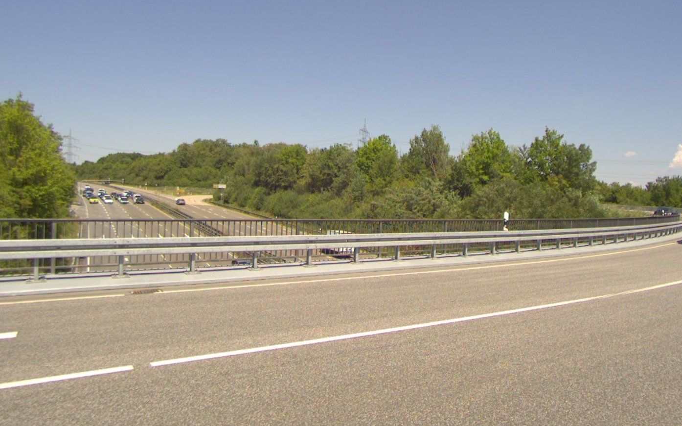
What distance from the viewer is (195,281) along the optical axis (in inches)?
333

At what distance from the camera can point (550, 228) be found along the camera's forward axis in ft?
55.9

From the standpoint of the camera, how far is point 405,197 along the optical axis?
73436 mm

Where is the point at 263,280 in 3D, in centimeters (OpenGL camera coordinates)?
(-141, -119, -883)

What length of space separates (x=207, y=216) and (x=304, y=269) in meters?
2.33

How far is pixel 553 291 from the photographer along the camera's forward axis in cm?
833

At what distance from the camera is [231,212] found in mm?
10418

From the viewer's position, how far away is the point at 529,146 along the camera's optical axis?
209 feet

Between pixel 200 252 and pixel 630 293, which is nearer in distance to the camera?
pixel 630 293

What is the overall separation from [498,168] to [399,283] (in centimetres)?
6200

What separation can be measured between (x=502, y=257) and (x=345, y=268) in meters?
5.44

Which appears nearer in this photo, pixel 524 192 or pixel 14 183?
pixel 14 183

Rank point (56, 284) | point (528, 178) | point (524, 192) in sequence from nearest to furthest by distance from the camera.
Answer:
point (56, 284) < point (524, 192) < point (528, 178)

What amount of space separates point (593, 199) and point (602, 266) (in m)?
41.1

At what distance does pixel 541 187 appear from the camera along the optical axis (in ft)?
180

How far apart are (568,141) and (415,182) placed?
2375cm

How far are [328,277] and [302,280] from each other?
2.08 feet

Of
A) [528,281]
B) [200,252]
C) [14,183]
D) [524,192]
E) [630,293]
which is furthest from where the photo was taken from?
[524,192]

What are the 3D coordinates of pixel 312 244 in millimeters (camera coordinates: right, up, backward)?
(-679, -729, -11624)

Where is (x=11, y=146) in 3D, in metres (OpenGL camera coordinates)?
(-21.69, 4.17, -31.29)

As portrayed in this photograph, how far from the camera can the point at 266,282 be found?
28.5 feet

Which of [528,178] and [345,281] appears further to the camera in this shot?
[528,178]

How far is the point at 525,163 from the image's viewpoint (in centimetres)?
6459
